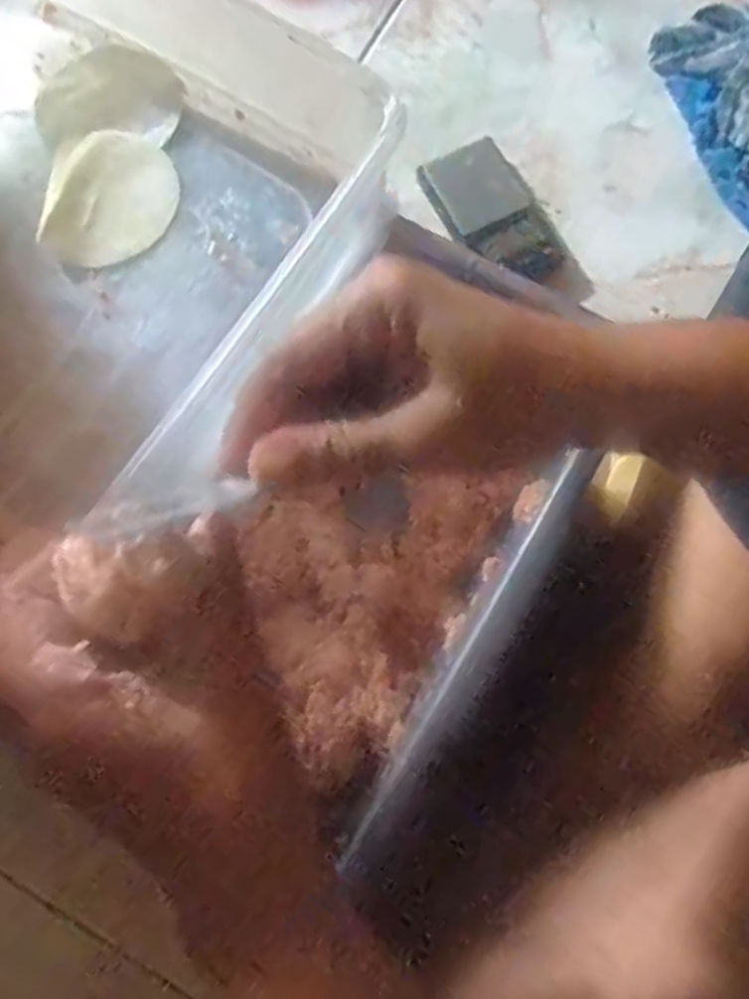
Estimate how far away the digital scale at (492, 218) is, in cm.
50.8
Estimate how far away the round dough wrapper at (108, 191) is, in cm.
37.3
